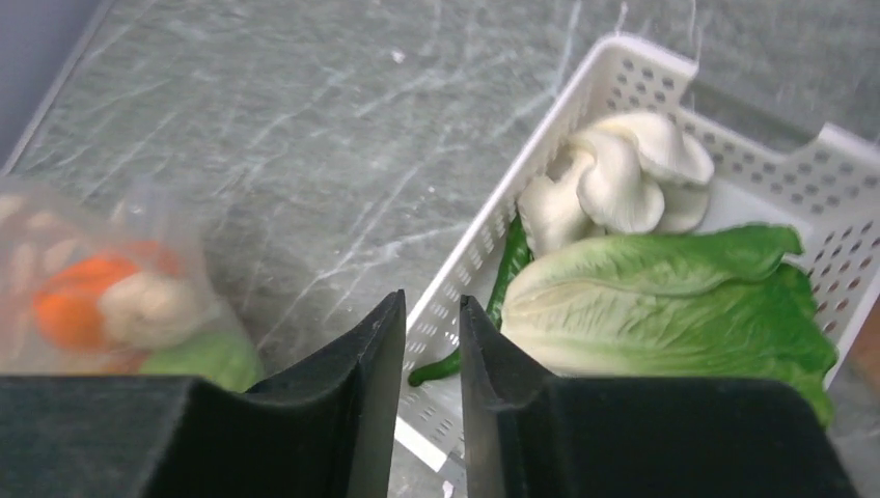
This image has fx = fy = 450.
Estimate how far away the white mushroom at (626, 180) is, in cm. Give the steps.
Actual size ≈ 4.9 cm
Edge pixels: (579, 182), (654, 180)
Size in the image = √((654 − 579)² + (182 − 180)²) = 75 px
Depth = focal length × actual size ÷ size in the image = 450 × 4.9 ÷ 75 = 29.4 cm
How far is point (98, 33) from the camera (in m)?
0.473
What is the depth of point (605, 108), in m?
0.333
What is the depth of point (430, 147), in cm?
39.0
